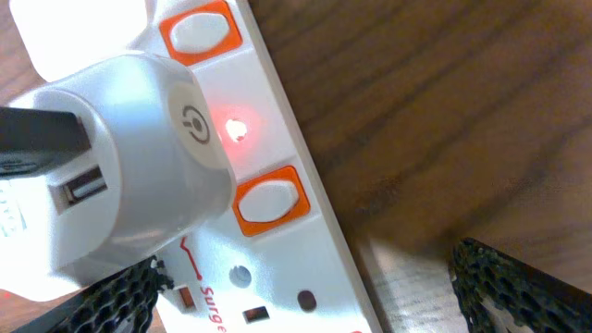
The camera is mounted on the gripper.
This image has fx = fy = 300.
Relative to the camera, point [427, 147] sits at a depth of 9.8 centimeters.
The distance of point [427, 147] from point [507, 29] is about 4.1 centimeters.
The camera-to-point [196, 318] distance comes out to 9.6 centimeters.
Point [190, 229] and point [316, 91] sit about 6.3 centimeters from each other.
